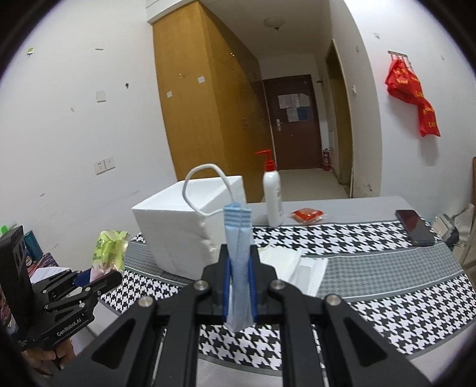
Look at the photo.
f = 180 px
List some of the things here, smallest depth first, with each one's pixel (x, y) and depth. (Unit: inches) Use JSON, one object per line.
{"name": "white foam box", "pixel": [182, 241], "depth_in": 11.5}
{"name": "white tissue pack", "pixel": [307, 273], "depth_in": 11.6}
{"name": "white pump bottle", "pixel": [271, 179], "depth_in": 17.0}
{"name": "red snack packet", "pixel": [305, 216], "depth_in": 18.0}
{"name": "wooden wardrobe", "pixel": [212, 98], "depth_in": 52.6}
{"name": "red fire extinguisher", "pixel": [326, 152], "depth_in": 130.4}
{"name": "brown door", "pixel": [293, 114], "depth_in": 131.7}

